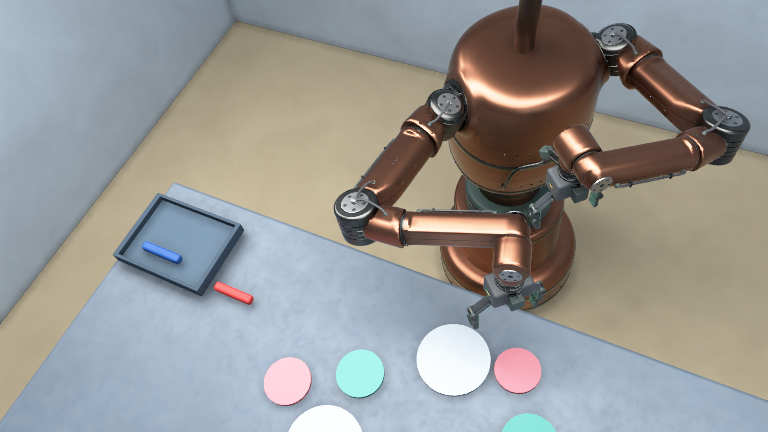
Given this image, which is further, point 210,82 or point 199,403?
point 210,82

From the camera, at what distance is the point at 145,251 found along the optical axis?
186.0cm

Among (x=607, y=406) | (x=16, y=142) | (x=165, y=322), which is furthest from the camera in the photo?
(x=16, y=142)

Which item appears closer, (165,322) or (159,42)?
(165,322)

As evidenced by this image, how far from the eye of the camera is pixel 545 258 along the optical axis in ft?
7.776

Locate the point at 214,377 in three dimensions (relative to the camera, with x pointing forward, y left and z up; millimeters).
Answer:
(1660, 433, -413)

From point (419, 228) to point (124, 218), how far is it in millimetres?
2107

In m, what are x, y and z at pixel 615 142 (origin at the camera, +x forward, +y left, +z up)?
(2.877, -1.026, 0.326)

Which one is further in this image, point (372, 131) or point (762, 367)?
point (372, 131)

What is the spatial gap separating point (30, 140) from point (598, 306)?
2.385 metres

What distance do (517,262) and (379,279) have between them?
554mm

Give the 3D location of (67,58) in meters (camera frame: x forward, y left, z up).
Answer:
(2.719, 1.325, 0.660)

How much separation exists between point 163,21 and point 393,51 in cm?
112.8

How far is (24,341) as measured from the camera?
2767 mm

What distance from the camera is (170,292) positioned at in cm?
180.7

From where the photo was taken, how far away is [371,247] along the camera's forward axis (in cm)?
277.2

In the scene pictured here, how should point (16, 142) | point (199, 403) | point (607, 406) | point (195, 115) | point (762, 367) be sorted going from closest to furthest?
point (607, 406) < point (199, 403) < point (762, 367) < point (16, 142) < point (195, 115)

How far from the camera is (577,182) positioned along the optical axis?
1.391 m

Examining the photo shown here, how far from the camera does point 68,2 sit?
2640mm

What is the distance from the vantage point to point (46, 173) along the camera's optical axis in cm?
280.3

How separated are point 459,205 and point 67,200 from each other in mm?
1836

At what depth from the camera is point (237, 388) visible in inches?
64.41

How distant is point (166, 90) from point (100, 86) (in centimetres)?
43.0
